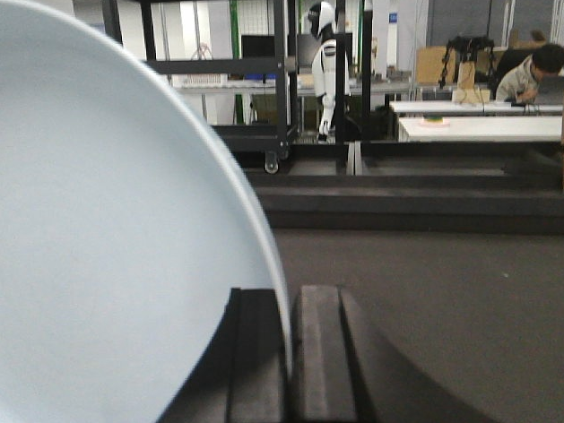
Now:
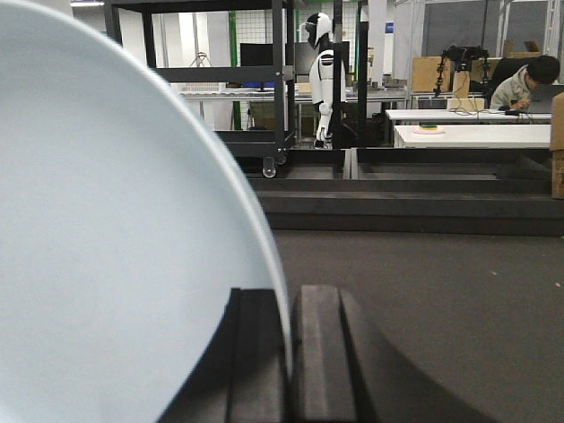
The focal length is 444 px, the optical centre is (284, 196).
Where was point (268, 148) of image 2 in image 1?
[270, 142]
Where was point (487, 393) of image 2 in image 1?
[501, 406]
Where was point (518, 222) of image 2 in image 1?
[529, 220]
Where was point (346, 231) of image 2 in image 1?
[350, 230]
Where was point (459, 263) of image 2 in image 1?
[468, 264]
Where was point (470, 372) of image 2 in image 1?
[482, 383]
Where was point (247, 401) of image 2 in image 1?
on the gripper
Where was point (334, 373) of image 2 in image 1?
on the gripper
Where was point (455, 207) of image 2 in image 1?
[463, 205]
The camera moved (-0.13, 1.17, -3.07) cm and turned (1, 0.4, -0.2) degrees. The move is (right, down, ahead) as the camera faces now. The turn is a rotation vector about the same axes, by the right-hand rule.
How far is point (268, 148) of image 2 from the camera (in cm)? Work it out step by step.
Match in image 1: (270, 142)
Lens distortion: small
Corrected for the turn = (270, 142) rotated by (-1, -0.4, 0.2) degrees = (267, 150)
Disparity in y = 150 - 148 = 2 px, too small to triangulate
Depth by eye ≈ 169.5 cm
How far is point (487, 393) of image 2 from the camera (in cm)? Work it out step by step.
Match in image 1: (501, 406)
Lens distortion: small
Corrected for the turn = (501, 406) rotated by (-1, -0.4, 0.2) degrees = (498, 416)
Disparity in y = 416 - 393 = 23 px
Pixels from centre = 416 - 196 = 220 px
Depth = (focal length · move down - pixels from centre · move ahead) / disparity = (444 · 1.17 - 220 · (-3.07)) / 23 = (519.48 - (-675.4)) / 23 = 1194.88 / 23 = 52.0 cm
